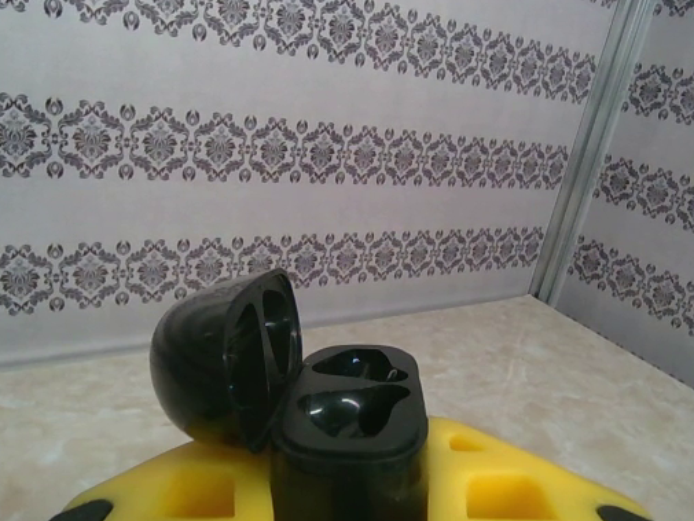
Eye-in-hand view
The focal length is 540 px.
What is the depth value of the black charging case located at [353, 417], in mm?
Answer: ~81 millimeters.
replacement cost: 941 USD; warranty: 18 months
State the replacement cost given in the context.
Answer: 941 USD
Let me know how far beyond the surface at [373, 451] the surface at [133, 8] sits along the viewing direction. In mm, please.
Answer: ~396 millimeters.
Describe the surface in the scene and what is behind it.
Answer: It is a beige, marbled surface with patterned walls behind it.
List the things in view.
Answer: An open earbud case, yellow gripper fingers, a marbled surface and patterned walls are in view.
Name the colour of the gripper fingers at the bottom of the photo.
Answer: The gripper fingers are yellow with black parts.
